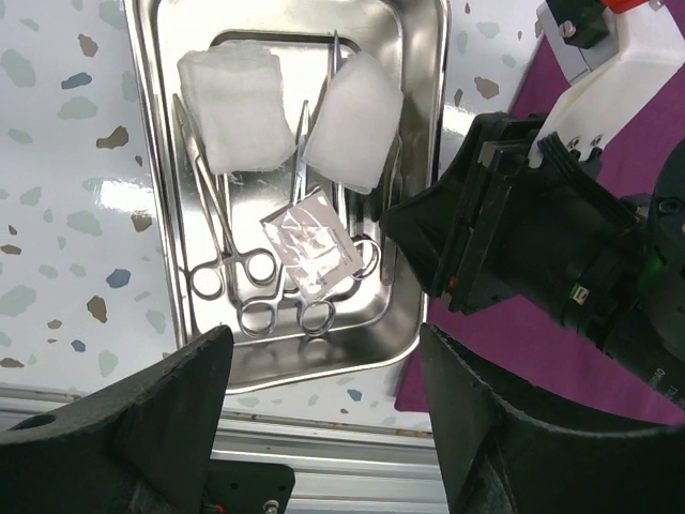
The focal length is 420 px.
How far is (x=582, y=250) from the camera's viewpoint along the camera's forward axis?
166mm

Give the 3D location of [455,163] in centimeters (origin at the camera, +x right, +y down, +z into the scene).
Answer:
(5.2, -4.8, 20.5)

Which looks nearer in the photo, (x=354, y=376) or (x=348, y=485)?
(x=354, y=376)

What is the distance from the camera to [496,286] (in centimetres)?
21.2

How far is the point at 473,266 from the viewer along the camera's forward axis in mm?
197

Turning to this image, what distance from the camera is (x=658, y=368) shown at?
14.8 cm

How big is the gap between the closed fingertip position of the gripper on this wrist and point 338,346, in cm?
16.7

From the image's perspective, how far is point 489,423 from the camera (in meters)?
0.081

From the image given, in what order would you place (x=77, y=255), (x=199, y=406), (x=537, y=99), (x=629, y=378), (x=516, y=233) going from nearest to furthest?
(x=199, y=406)
(x=516, y=233)
(x=77, y=255)
(x=537, y=99)
(x=629, y=378)

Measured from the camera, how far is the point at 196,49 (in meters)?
0.236

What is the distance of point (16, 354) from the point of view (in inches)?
10.68

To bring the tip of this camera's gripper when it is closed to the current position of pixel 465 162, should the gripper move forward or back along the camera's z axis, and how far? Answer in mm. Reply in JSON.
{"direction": "forward", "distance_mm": 55}

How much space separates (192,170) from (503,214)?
0.607 ft

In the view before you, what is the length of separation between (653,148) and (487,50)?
168 millimetres

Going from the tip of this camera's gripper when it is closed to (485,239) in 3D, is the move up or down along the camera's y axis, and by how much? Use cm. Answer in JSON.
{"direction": "up", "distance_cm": 3.4}

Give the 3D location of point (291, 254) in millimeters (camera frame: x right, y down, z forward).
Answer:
(-39, -4, 280)

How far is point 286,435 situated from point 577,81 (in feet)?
1.046

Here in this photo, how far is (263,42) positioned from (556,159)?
6.92 inches

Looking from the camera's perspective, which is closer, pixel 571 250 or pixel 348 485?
pixel 571 250

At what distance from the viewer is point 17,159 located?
0.768 feet

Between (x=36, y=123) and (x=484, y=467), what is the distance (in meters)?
0.276

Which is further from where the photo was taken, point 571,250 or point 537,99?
point 537,99

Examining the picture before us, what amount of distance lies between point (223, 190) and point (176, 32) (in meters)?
0.091

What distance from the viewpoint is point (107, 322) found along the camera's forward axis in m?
0.278

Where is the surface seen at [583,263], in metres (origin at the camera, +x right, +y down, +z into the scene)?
(0.093, 0.001, 0.164)

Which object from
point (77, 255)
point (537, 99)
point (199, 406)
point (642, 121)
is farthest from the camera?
point (642, 121)

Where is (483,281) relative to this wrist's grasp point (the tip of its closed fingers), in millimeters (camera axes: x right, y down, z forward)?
(73, -14, 55)
